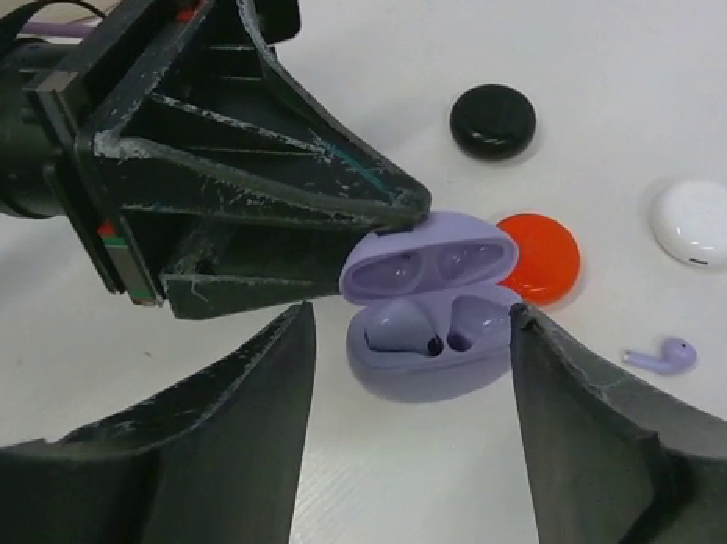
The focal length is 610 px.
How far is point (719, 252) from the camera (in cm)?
30.0
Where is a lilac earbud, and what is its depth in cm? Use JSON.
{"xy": [679, 354], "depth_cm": 27.9}
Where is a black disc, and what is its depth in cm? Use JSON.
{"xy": [491, 122], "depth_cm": 34.0}
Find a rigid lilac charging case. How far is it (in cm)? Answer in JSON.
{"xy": [446, 266], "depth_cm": 15.9}
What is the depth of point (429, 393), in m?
0.161
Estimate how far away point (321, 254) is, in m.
0.171
